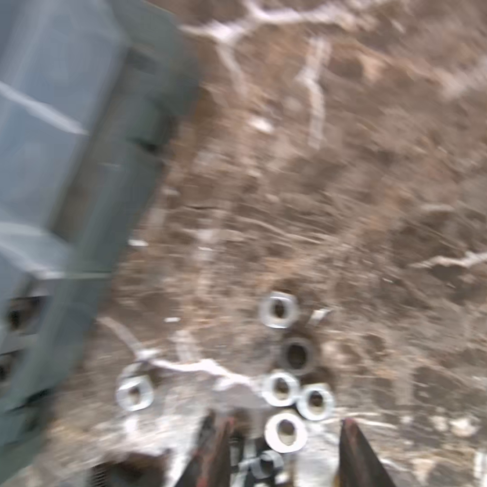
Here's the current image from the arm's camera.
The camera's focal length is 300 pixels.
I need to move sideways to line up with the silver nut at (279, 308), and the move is 3 millimetres to the left.
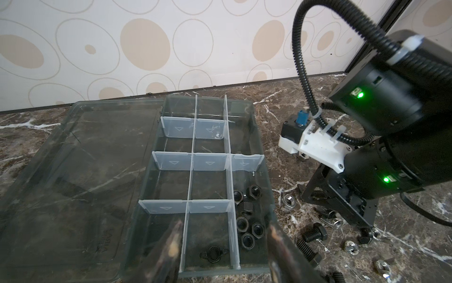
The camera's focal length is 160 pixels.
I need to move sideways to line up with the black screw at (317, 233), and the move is 148 millimetres to the right.
